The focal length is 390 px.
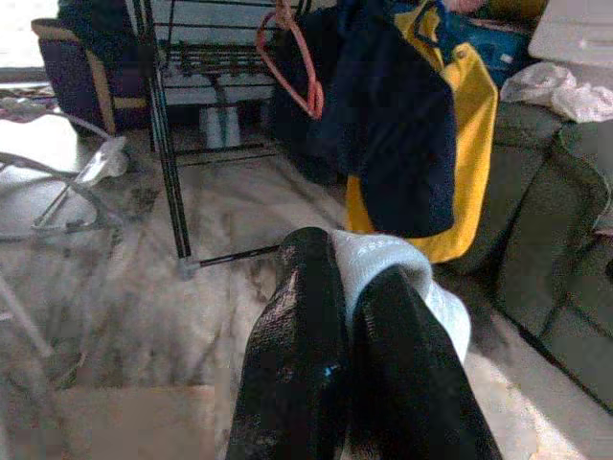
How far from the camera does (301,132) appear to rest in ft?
2.23

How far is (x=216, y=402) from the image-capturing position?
80.4 cm

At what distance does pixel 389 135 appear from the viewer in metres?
0.60

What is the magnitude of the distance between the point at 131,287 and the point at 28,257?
0.33 metres

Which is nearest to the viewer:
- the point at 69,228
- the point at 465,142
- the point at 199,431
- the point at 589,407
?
the point at 465,142

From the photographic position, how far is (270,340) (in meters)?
0.06

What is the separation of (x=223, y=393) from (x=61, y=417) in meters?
0.31

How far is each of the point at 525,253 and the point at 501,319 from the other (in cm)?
22.8

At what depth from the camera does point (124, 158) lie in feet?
4.20

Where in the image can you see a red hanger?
(292,62)

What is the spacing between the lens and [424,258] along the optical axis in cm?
8.1

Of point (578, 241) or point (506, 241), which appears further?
point (506, 241)

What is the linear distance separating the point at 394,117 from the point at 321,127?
115 millimetres

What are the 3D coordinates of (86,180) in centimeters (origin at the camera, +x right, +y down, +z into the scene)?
(-63.9, -14.0, 110.6)

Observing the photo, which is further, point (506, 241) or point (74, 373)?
point (506, 241)

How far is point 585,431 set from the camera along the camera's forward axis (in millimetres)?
849

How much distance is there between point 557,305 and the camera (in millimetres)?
901

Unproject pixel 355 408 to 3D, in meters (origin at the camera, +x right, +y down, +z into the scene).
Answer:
(0.008, 0.030, 0.063)
